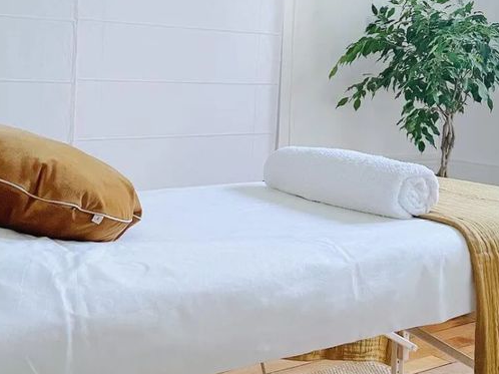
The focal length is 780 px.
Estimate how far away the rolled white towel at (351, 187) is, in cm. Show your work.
Edges: (265, 163), (438, 198)
Real size: about 39.0 cm
Size in pixels = sqrt((438 - 265)^2 + (198 - 163)^2) = 177 px
Distance from the camera = focal length * real size / size in pixels = 780 * 39.0 / 177 = 171.9 cm
